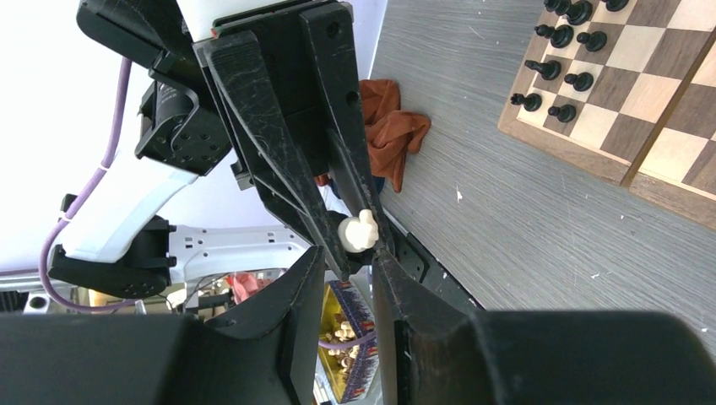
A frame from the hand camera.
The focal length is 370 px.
Input: What's the z-distance of the spot at 707,174 from the camera?
1: 0.120 meters
2: 0.237 meters
3: 0.061 meters
Output: 2: 0.237 meters
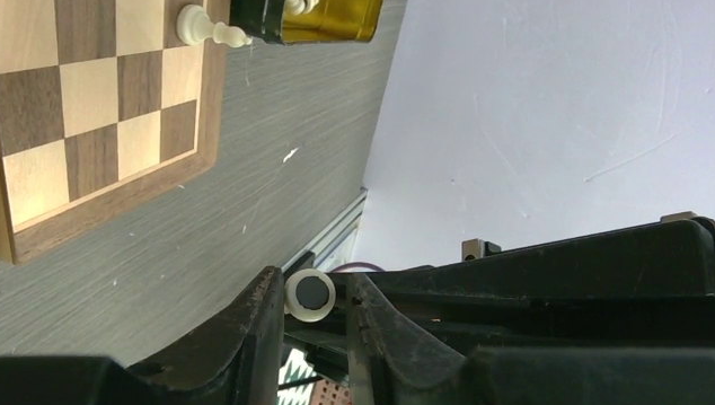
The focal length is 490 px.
Input: What's the z-distance of the spot at 293,153 from the camera?
1: 0.305 meters
2: 0.189 meters
3: 0.493 meters
Output: 3: 0.493 meters
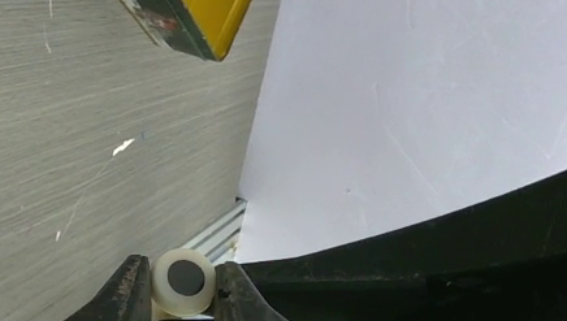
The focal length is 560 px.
Input: What's the z-distance of the spot at 182,295 from the camera?
1: 0.585 meters
2: 0.134 meters
3: 0.280 meters
4: 1.224 meters
Output: 2: 0.134 meters
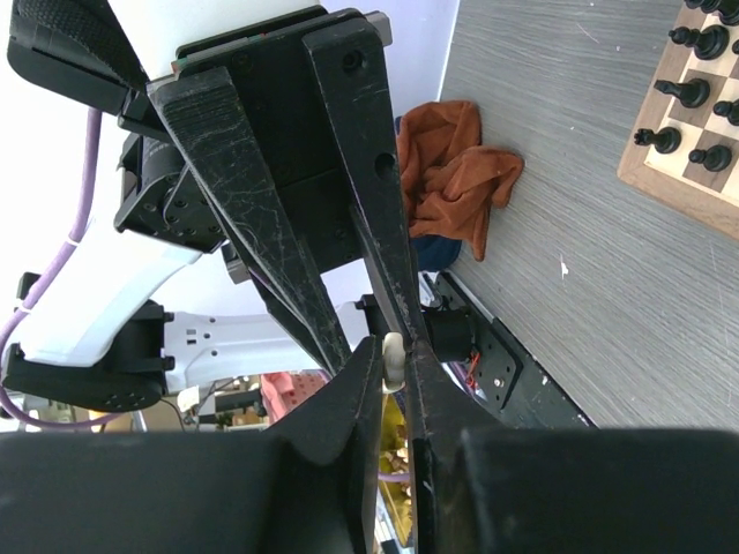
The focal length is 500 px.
Input: What's the z-distance of the spot at 349,133 from the camera?
1: 0.156 meters
2: 0.302 meters
Output: 1: 0.156 meters
